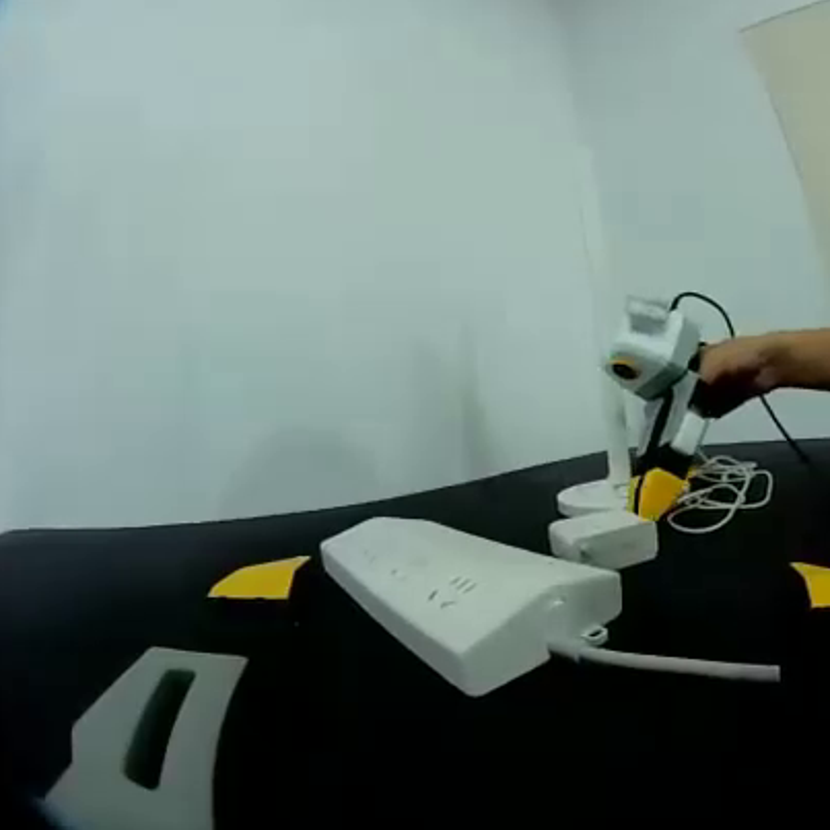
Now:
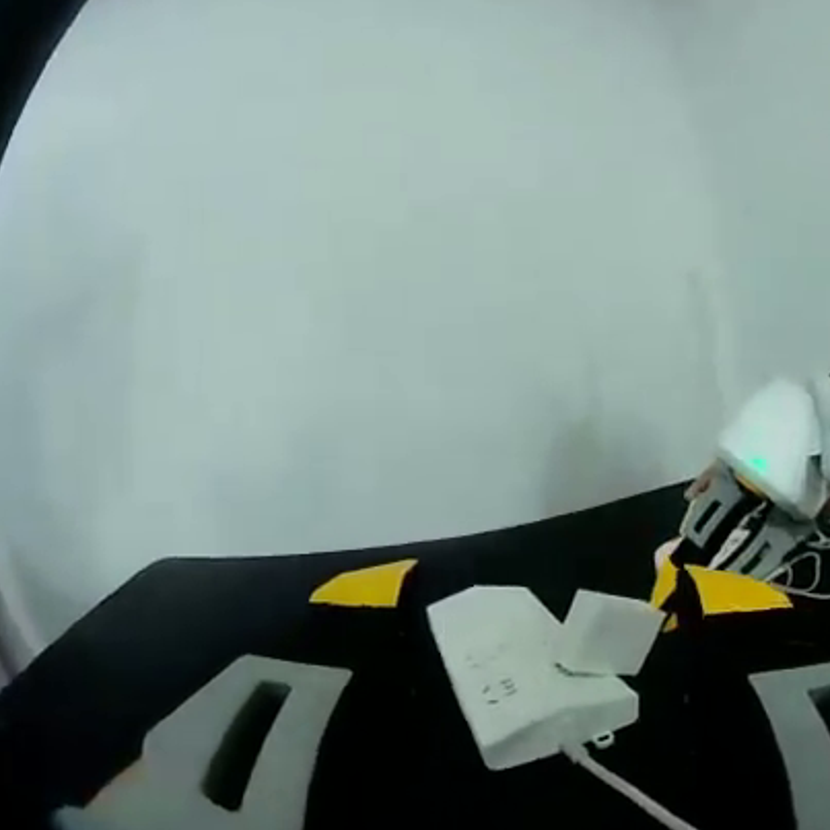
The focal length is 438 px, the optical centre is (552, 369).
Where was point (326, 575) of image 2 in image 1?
[190, 540]
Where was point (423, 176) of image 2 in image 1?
[328, 132]
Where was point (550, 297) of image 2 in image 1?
[433, 265]
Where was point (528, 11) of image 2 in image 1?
[449, 9]
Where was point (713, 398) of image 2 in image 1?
[583, 384]
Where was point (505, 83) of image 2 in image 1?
[417, 66]
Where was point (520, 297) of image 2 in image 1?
[404, 261]
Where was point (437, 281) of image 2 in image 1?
[326, 233]
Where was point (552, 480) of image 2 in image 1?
[428, 453]
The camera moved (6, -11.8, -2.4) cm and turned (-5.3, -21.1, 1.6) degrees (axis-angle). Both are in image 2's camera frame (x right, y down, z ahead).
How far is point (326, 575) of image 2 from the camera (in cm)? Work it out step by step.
In image 1: (190, 540)
Lens distortion: too large to triangulate
Estimated depth ≈ 48.1 cm
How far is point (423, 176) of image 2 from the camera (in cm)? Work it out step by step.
In image 1: (328, 132)
Lens distortion: too large to triangulate
Estimated depth ≈ 67.0 cm
